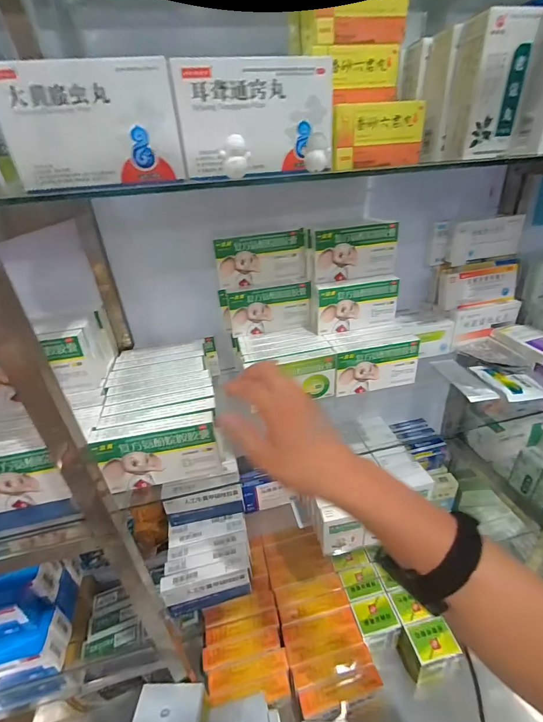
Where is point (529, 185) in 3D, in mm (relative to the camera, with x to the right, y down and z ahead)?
(432, -294, 563)

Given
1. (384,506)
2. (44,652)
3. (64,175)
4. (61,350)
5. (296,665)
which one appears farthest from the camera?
(296,665)

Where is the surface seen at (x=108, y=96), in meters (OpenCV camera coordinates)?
(-0.148, -0.241, 0.312)

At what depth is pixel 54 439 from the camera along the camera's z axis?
0.917 ft

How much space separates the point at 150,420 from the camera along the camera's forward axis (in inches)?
14.60

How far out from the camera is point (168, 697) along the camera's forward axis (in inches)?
20.04

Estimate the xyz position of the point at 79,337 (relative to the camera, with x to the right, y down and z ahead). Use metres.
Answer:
(-0.234, -0.028, 0.415)

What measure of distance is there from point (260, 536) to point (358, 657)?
0.310 metres

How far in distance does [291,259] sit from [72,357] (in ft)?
1.081

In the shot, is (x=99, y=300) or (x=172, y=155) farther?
(x=99, y=300)

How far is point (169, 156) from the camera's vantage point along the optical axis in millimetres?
348

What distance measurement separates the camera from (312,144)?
1.120 feet

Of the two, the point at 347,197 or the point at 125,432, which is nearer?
the point at 125,432

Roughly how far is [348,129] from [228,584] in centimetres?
64.0

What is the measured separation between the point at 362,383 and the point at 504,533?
699mm

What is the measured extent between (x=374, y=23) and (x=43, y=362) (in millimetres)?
497

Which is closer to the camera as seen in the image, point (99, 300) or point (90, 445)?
point (90, 445)

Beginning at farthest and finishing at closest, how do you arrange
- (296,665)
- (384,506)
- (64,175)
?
1. (296,665)
2. (64,175)
3. (384,506)

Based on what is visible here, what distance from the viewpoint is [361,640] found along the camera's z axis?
654mm

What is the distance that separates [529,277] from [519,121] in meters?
0.334

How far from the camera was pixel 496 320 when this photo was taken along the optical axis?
586 mm

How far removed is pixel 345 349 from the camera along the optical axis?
1.575 ft

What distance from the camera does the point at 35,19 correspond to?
0.371m
